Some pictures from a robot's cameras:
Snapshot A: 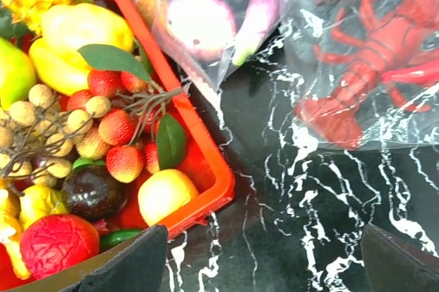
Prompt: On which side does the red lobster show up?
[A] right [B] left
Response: [A]

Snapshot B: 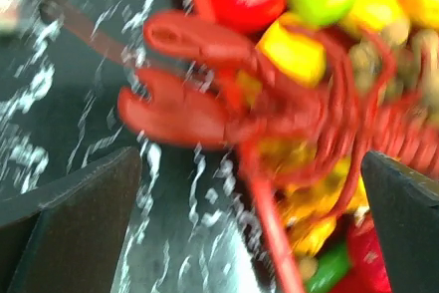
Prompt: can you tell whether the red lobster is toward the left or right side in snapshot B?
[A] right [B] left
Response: [A]

